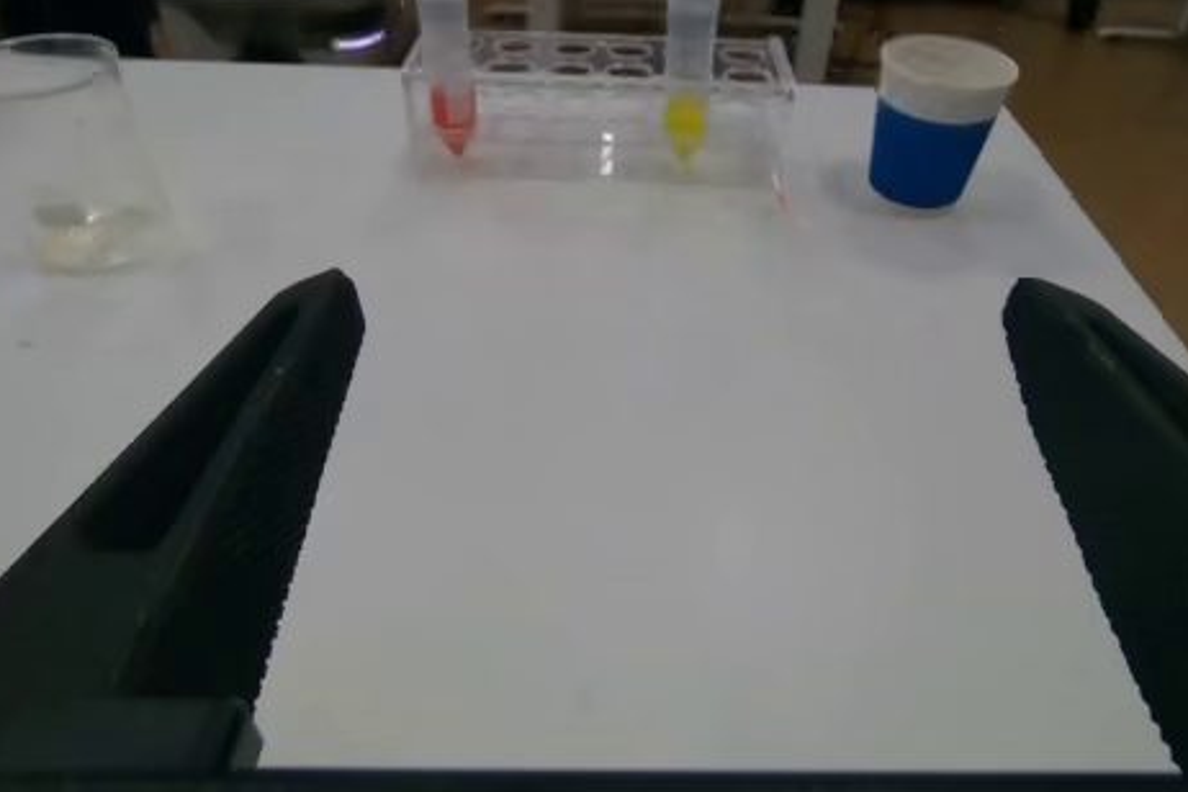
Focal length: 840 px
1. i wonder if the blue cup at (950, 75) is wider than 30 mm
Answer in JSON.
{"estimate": true}
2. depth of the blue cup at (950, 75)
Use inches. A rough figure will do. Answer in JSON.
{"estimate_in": 20}
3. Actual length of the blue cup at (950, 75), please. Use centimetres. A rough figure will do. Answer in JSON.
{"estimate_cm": 10}
